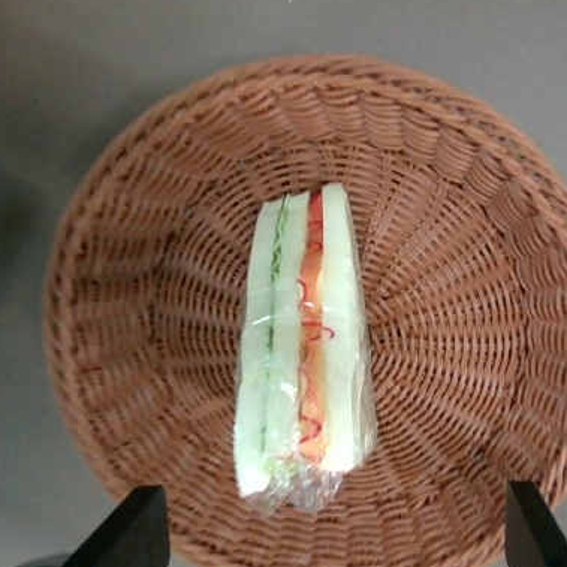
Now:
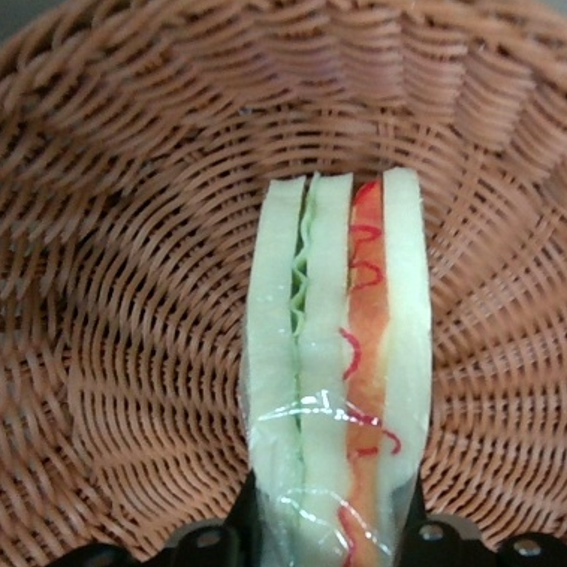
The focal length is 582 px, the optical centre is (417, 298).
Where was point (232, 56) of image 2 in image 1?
[225, 132]
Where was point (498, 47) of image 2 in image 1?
[371, 91]
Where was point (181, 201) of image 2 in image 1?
[212, 227]
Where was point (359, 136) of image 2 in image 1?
[312, 161]
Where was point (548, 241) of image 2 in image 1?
[446, 199]
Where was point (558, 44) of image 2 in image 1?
[405, 82]
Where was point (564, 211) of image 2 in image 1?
[451, 178]
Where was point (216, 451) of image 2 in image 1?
hidden
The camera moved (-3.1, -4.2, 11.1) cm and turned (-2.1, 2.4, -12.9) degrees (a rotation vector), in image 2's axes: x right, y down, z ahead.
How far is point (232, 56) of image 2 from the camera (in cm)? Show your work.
Match in image 1: (225, 132)
Lens distortion: small
Without the rotation = (225, 132) rotated by (2.1, -2.4, 12.9) degrees = (241, 64)
Parallax in x = 241 - 232 = 9 px, too small to triangulate
Estimated depth ≈ 17.5 cm
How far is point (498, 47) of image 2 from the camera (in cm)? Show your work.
Match in image 1: (371, 91)
Lens distortion: small
Without the rotation = (371, 91) rotated by (2.1, -2.4, 12.9) degrees = (396, 58)
Parallax in x = 396 - 498 = -102 px
Pixels from centre = 396 - 417 = -21 px
Depth = (focal length · move right - pixels from centre · move ahead) / parallax = (582 · (-3.1) - (-21) · 11.1) / (-102) = (-1804.2 - (-233.1)) / (-102) = -1571.1 / (-102) = 15.4 cm
